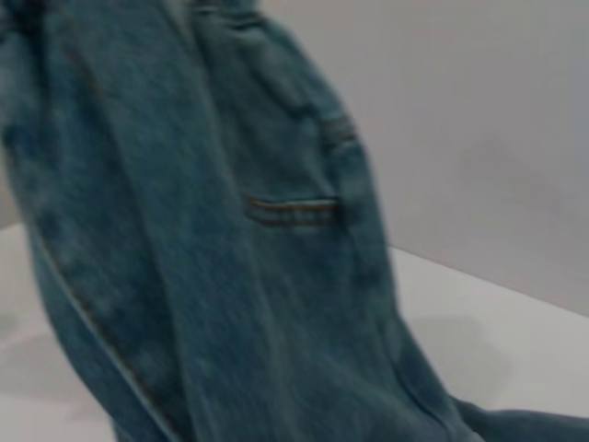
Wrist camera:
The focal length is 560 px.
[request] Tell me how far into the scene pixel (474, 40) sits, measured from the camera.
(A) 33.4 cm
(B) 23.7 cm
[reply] A
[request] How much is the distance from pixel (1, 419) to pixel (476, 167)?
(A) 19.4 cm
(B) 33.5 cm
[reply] B
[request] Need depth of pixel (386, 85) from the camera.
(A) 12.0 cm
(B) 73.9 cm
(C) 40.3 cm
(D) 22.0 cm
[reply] C
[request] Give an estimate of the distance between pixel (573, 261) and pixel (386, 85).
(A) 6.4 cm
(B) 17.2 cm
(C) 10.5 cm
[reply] B
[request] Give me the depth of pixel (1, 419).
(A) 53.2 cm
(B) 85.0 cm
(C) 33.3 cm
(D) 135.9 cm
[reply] C
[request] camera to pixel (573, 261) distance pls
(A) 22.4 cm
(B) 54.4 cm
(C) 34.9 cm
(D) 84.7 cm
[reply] C
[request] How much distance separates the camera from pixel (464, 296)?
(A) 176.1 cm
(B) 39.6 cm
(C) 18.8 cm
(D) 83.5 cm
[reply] B
